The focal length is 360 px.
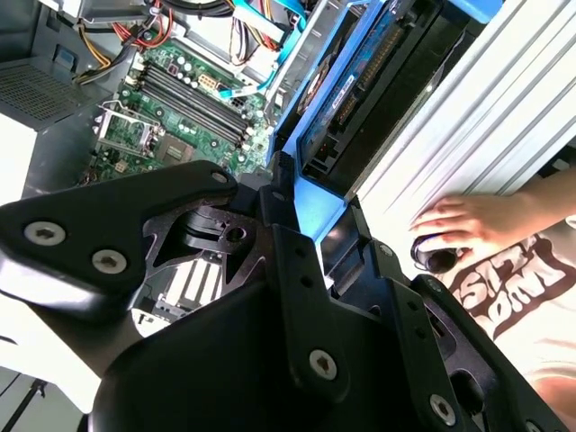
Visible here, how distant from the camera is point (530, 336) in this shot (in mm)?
556

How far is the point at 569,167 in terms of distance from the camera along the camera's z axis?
20.83 inches

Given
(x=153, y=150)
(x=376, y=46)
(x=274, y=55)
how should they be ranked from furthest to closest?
1. (x=153, y=150)
2. (x=274, y=55)
3. (x=376, y=46)

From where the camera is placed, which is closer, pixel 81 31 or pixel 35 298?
pixel 35 298

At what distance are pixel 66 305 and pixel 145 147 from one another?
42.5cm

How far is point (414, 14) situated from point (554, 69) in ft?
1.358

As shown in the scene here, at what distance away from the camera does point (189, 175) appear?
4.00 inches

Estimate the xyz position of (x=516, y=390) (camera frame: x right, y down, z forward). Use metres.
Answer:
(0.057, 0.044, 0.088)

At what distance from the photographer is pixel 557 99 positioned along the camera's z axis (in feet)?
1.423

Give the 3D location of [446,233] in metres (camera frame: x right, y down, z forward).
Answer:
(0.217, 0.026, 0.480)

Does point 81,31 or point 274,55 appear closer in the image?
point 81,31

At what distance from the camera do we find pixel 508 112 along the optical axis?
44.3 cm

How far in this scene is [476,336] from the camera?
0.102m

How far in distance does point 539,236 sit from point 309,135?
605 mm

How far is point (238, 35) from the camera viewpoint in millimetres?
393

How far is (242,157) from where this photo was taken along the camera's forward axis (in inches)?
18.04

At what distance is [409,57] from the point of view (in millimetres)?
128

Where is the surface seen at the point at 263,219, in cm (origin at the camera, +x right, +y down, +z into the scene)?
(-0.7, 0.1, 10.4)

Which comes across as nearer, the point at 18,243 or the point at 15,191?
the point at 18,243

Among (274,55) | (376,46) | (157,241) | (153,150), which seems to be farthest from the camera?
(153,150)

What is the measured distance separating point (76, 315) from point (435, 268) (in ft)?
1.675

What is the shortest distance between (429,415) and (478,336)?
46 millimetres

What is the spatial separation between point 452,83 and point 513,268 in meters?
0.391
